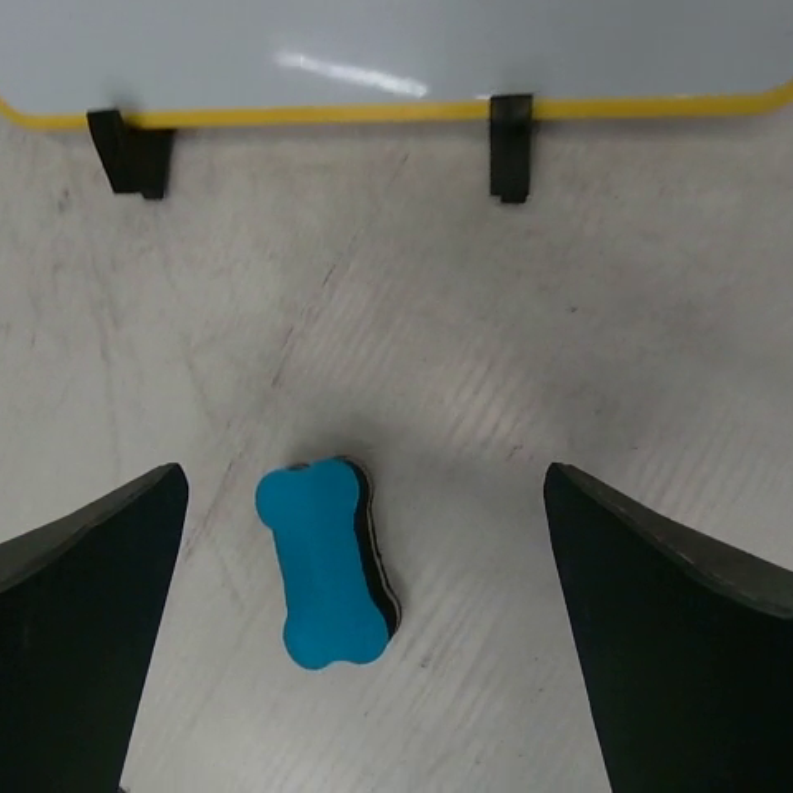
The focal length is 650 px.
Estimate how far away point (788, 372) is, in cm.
21.0
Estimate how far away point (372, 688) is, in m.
0.241
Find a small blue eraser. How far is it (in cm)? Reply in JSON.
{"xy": [342, 607], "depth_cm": 22.4}
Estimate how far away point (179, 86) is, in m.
0.236
